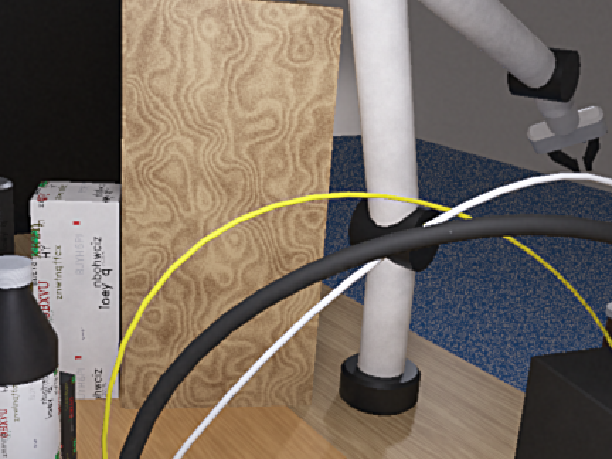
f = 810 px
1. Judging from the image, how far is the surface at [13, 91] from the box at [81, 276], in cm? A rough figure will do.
63 cm.
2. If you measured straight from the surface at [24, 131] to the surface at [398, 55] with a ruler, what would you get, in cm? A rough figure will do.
82 cm.
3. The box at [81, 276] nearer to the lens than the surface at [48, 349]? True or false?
False.
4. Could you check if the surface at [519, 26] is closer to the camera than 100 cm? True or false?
True.
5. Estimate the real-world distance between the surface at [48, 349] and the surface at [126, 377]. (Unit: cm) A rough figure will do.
19 cm.
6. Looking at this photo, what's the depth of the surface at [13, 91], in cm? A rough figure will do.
127 cm.
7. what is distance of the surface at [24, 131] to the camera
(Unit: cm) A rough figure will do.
130 cm.
